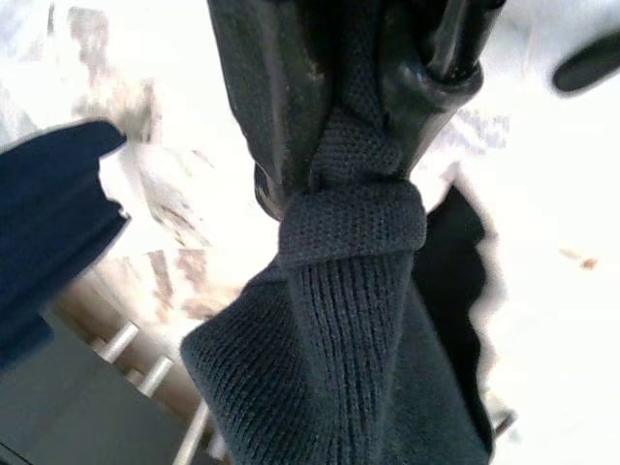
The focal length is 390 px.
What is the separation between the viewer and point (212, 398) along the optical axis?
0.255 feet

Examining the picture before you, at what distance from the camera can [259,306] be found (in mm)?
81

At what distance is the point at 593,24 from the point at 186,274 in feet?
3.505

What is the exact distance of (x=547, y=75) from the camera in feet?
2.121

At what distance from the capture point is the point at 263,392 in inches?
2.86

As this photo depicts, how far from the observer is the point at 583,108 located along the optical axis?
0.661 m

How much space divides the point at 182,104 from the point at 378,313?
918 mm

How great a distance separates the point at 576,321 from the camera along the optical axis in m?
0.891

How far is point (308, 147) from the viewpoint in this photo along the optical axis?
6.3cm

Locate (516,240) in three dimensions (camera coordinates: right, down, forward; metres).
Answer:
(0.452, 0.003, 0.819)

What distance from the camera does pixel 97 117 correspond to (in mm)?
934

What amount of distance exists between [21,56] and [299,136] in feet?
3.835

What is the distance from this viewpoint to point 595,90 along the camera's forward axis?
2.105 ft

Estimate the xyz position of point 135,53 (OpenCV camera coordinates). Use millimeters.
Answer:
(-383, -413, 843)

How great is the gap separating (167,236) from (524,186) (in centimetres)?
89.2

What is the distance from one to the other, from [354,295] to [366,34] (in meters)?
0.039

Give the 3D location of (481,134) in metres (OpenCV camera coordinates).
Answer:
(0.333, -0.201, 0.726)

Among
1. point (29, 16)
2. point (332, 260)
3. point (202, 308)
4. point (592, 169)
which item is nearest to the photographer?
point (332, 260)

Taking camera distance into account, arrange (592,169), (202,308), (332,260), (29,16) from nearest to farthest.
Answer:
(332,260) → (592,169) → (29,16) → (202,308)

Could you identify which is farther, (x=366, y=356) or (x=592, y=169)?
(x=592, y=169)

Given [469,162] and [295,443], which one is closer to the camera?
[295,443]

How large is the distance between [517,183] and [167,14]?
0.800m

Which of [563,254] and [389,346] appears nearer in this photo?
[389,346]
